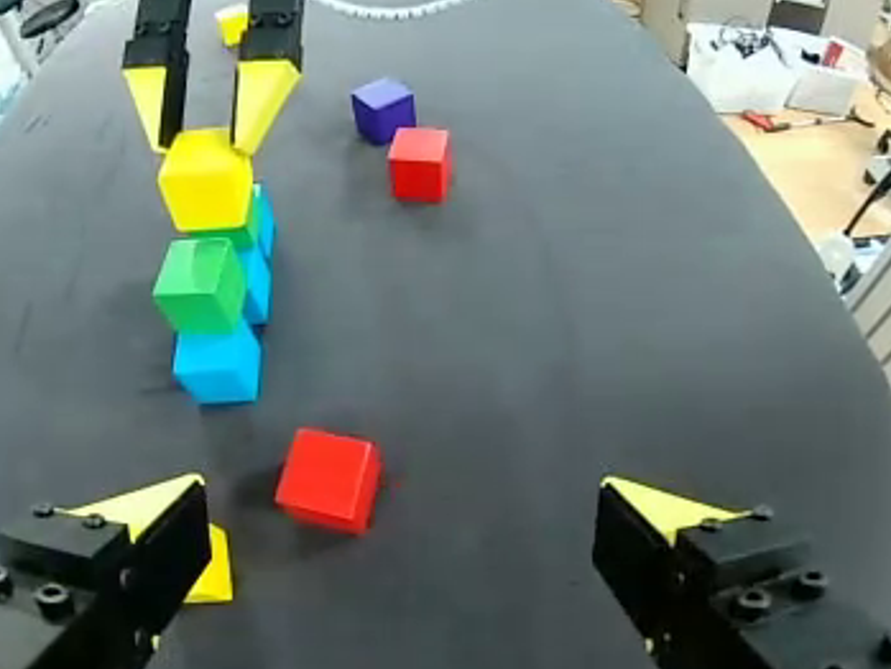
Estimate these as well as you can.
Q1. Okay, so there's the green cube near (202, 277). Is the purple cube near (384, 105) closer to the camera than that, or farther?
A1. farther

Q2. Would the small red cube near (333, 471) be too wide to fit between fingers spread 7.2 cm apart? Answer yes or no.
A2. no

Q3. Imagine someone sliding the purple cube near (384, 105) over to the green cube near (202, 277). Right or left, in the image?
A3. left

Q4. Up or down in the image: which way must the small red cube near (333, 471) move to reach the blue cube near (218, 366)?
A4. up

